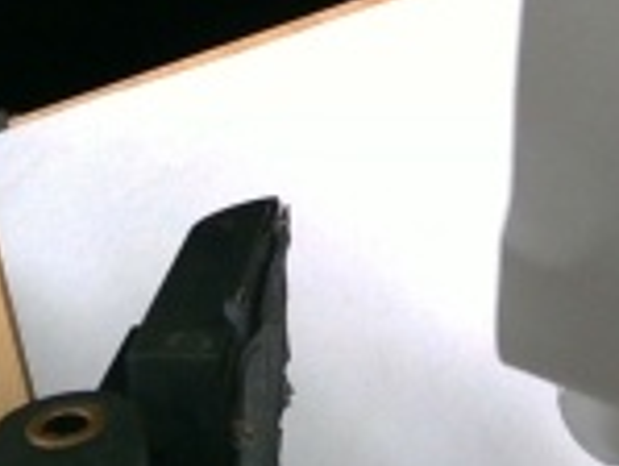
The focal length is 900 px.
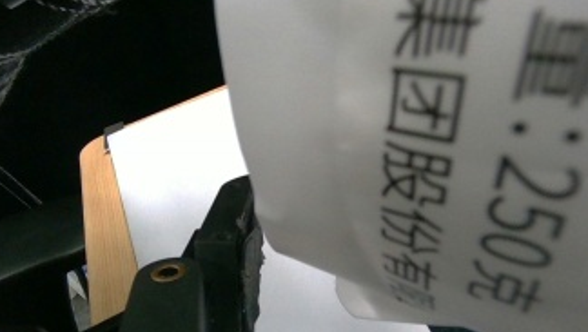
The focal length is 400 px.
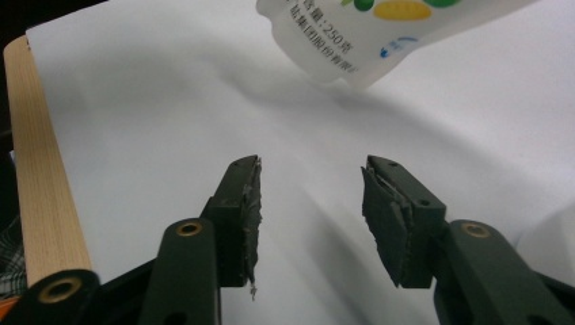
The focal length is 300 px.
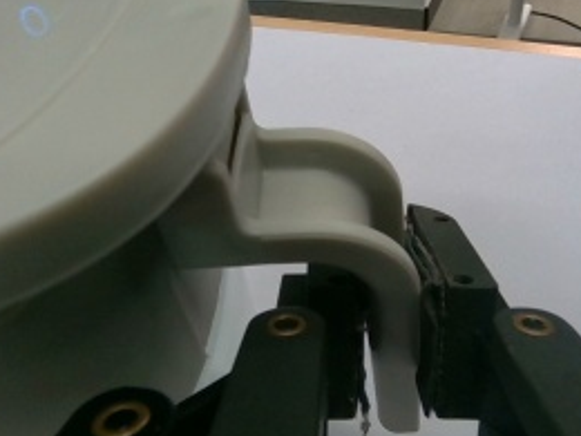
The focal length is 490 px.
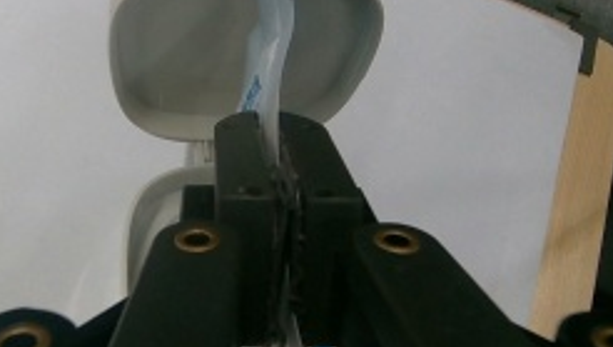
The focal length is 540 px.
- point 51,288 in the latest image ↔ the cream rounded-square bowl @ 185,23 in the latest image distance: 0.169 metres
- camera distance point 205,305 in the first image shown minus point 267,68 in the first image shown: -0.285 metres
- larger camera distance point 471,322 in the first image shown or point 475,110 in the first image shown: Point 475,110 in the first image shown
